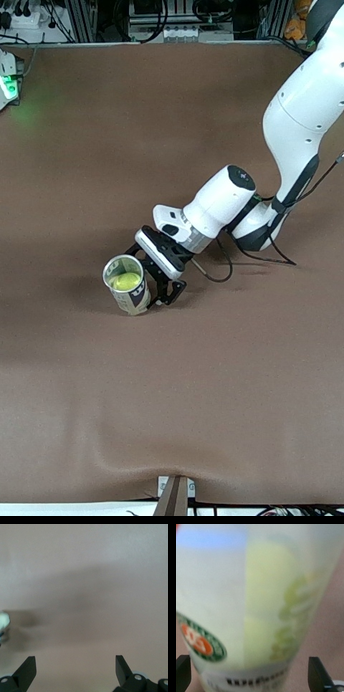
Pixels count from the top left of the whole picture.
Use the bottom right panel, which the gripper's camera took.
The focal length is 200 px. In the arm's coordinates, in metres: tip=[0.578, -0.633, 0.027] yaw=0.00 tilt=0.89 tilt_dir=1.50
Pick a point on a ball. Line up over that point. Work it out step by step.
Ball: pixel (268, 602)
Going straight down, the gripper lands at: (249, 683)
Gap right in the picture: about 0.005 m
Gap up in the picture: about -0.021 m (measured parallel to the ground, though from here the point appears above the landing spot)
Picture right, in the arm's axes = (cos(yaw), sin(yaw)) = (cos(0.00), sin(0.00)) = (1.000, 0.000)
Picture up, in the arm's axes = (-sin(yaw), cos(yaw)) = (0.000, 1.000)
Move = gap right * picture right + gap up * picture up = 0.005 * (1.000, 0.000) + (-0.021) * (0.000, 1.000) = (0.005, -0.021) m
New position = tip + move = (0.578, -0.633) + (0.005, -0.021) = (0.583, -0.654) m
Length of the move = sqrt(0.005^2 + (-0.021)^2) = 0.022 m
Lined up before moving (within 0.02 m)? 0.022 >= 0.02, so no
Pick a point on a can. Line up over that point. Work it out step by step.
Can: pixel (225, 571)
Going straight down, the gripper lands at: (249, 683)
Gap right in the picture: about -0.011 m
Gap up in the picture: about -0.021 m (measured parallel to the ground, though from here the point appears above the landing spot)
Picture right, in the arm's axes = (cos(yaw), sin(yaw)) = (cos(0.00), sin(0.00)) = (1.000, 0.000)
Picture up, in the arm's axes = (-sin(yaw), cos(yaw)) = (0.000, 1.000)
Move = gap right * picture right + gap up * picture up = -0.011 * (1.000, 0.000) + (-0.021) * (0.000, 1.000) = (-0.011, -0.021) m
New position = tip + move = (0.578, -0.633) + (-0.011, -0.021) = (0.567, -0.654) m
Length of the move = sqrt((-0.011)^2 + (-0.021)^2) = 0.024 m
Lined up before moving (within 0.02 m)? 0.024 >= 0.02, so no
